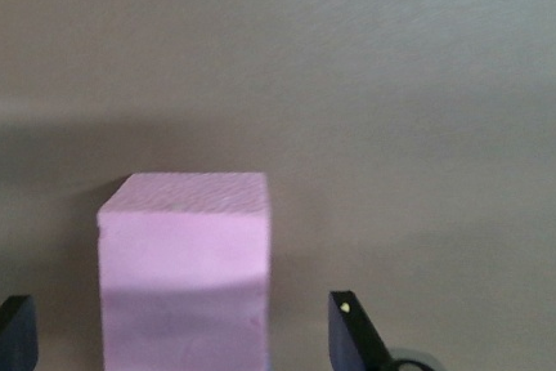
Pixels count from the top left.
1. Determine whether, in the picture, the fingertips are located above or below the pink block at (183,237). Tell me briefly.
In the picture, the fingertips are below the pink block at (183,237).
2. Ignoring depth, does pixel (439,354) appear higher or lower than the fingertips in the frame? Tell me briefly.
In the frame, pixel (439,354) appears lower than the fingertips.
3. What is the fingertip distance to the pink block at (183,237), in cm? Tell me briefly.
Distance from the claw tips to the pink block at (183,237) is estimated at 2.2 cm.
